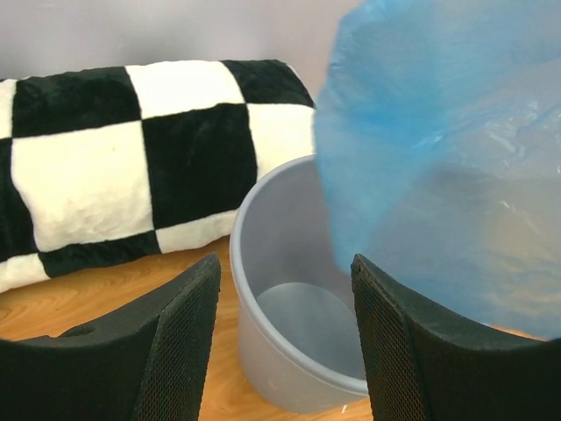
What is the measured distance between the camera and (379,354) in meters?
0.102

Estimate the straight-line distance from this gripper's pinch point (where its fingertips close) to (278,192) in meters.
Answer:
0.256

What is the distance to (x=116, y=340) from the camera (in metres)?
0.066

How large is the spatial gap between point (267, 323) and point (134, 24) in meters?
0.578

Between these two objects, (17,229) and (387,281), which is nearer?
(387,281)

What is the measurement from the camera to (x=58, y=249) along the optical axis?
476mm

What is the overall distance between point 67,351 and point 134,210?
46.1cm

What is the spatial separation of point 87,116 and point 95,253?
0.578 feet

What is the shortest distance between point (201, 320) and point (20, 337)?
51.1 cm

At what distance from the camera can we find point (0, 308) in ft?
1.683

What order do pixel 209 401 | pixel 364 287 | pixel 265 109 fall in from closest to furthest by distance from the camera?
pixel 364 287
pixel 209 401
pixel 265 109

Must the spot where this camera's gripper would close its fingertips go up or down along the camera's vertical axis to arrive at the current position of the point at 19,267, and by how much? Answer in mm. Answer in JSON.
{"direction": "down", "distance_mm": 51}

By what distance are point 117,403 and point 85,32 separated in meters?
0.703

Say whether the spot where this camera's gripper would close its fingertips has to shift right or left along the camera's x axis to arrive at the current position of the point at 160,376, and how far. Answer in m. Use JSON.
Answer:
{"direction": "left", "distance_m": 0.027}

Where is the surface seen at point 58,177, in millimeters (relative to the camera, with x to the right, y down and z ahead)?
(-261, -38, 444)

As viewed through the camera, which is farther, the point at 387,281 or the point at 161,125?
the point at 161,125

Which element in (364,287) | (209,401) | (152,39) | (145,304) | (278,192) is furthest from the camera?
(152,39)

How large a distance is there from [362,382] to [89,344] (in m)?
0.258

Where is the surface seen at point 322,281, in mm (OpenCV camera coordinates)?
(69, 118, 625)

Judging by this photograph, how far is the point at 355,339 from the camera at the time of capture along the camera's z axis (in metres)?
0.576

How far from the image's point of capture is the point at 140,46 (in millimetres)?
667

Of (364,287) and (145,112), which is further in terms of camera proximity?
(145,112)

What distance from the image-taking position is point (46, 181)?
440 millimetres

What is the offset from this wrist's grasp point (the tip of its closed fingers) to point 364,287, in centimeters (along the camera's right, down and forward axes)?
(2.6, 0.4, -2.9)

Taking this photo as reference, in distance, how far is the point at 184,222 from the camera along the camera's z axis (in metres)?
0.518

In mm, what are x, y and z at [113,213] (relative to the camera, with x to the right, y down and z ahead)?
(-208, 4, 473)

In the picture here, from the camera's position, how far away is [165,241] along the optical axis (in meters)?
0.518
